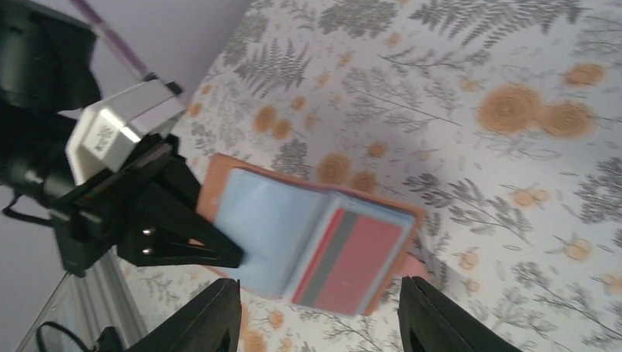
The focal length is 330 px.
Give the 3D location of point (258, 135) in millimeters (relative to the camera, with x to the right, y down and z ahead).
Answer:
(-71, -54, 446)

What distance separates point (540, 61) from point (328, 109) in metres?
0.210

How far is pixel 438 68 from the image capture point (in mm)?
323

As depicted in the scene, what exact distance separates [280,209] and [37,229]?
1.893 feet

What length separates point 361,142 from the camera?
1.139 feet

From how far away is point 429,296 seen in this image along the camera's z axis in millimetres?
76

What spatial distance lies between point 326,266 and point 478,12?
0.932 ft

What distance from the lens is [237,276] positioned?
0.789 ft

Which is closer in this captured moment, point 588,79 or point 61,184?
point 61,184

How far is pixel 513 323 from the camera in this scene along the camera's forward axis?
0.224 m

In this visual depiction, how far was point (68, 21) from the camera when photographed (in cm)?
20.8

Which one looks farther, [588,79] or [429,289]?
[588,79]

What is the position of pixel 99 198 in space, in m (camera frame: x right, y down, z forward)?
(-0.123, 0.013, 0.193)

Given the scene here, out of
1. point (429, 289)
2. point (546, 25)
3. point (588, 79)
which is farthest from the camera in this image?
point (546, 25)

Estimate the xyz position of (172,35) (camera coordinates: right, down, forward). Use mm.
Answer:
(-234, -237, 558)

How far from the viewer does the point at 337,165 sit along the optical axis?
0.355m

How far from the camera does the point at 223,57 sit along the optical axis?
569 millimetres

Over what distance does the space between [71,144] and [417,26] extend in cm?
33.5

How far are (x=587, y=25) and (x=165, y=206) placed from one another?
34.7 centimetres

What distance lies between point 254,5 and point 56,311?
0.651 meters

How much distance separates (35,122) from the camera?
0.741 ft

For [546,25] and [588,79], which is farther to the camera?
[546,25]

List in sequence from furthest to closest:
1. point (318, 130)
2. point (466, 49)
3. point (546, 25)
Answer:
point (318, 130) > point (466, 49) > point (546, 25)
